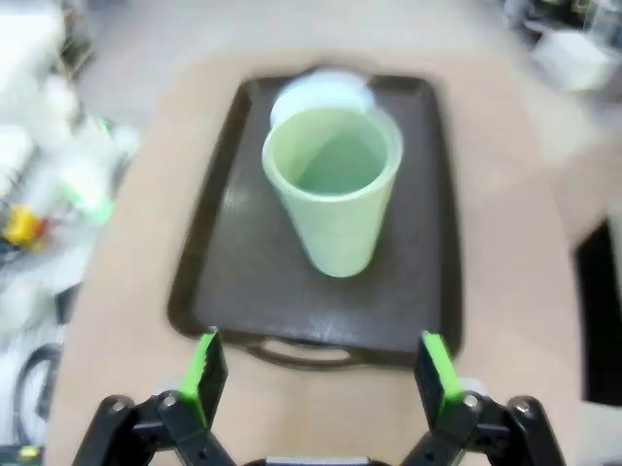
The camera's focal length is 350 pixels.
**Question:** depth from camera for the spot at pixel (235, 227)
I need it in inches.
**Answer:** about 15.1 in

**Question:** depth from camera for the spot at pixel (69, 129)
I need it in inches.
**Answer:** about 18.4 in

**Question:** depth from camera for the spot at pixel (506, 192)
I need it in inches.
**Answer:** about 14.8 in

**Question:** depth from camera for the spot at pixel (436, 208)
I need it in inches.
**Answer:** about 14.5 in

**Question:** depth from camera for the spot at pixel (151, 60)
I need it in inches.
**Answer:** about 83.9 in

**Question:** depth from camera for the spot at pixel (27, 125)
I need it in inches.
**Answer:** about 15.9 in

